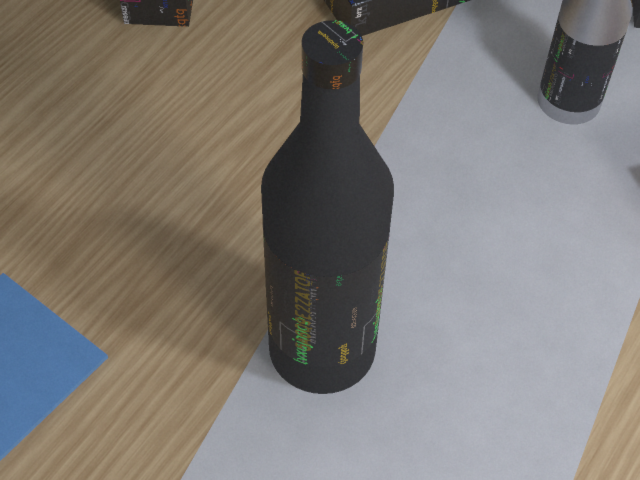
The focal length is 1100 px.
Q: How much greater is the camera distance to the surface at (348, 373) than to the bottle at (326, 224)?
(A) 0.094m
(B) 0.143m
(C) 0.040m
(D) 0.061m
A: B
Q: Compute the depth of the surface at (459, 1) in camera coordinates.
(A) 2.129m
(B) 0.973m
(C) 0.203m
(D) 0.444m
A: B
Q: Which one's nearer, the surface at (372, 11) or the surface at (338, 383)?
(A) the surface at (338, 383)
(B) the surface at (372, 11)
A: A
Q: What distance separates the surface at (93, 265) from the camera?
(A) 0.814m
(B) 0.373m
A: A
